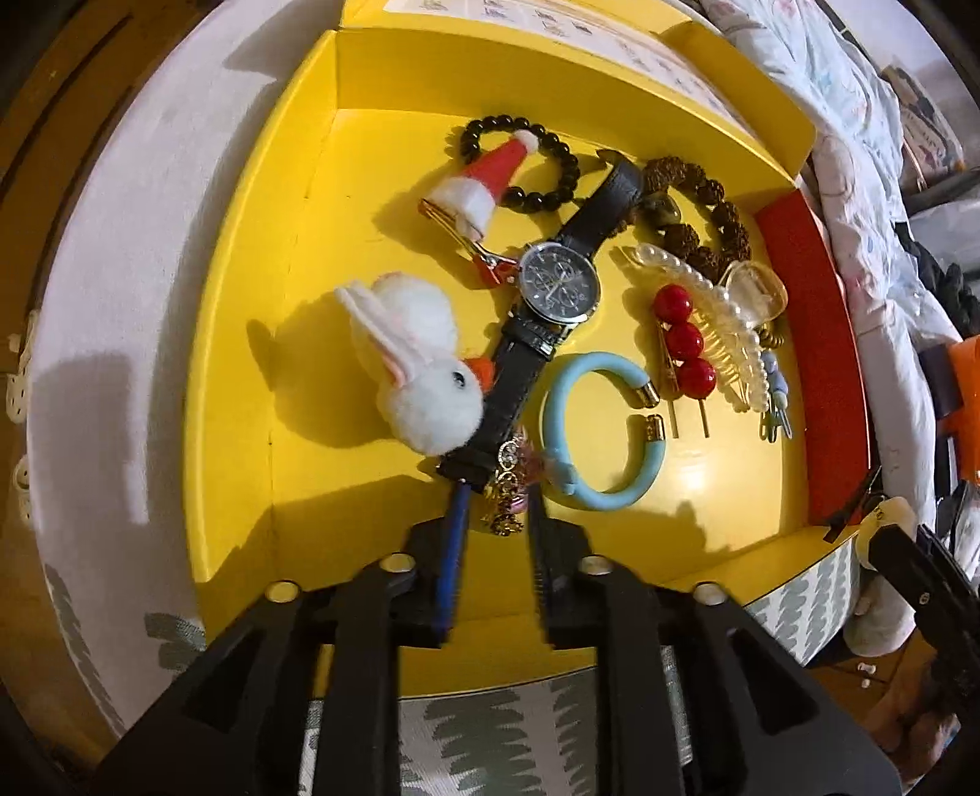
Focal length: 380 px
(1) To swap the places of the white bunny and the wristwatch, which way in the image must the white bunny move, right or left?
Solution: right
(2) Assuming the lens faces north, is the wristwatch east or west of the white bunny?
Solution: east
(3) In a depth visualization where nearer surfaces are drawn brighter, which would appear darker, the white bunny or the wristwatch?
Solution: the wristwatch
